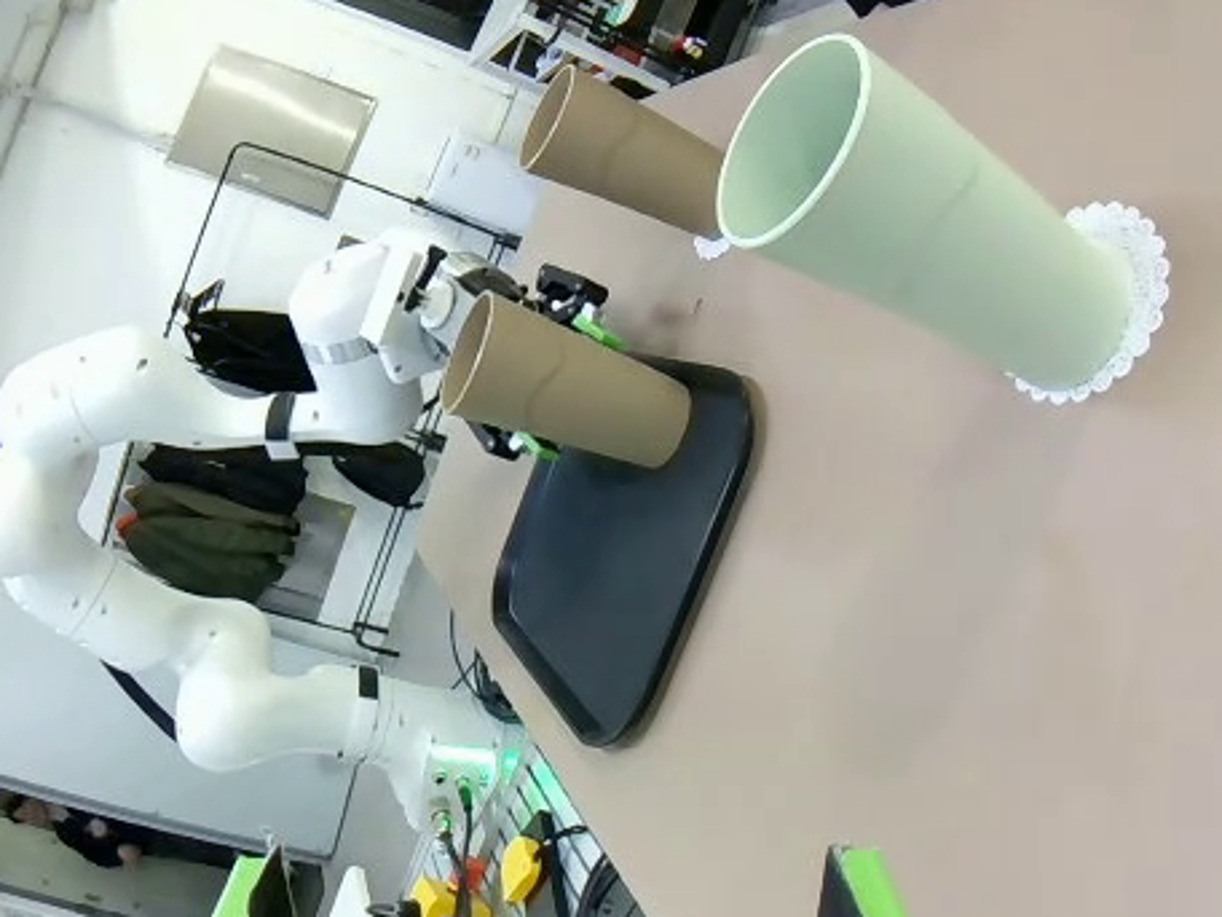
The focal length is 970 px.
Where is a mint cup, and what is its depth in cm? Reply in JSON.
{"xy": [853, 180], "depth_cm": 27.4}
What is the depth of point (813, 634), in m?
0.478
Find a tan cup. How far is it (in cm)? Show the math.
Pixel: (531, 376)
Edge pixels: (453, 348), (685, 425)
Size in pixels = sqrt((685 - 453)^2 + (425 - 348)^2) = 244 px
True size ≈ 16.7 cm
Depth = focal length * true size / size in pixels = 970 * 16.7 / 244 = 66.4 cm
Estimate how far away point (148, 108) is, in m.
3.730
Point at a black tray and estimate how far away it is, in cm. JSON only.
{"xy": [615, 542], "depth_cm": 71.5}
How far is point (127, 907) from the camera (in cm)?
496.6
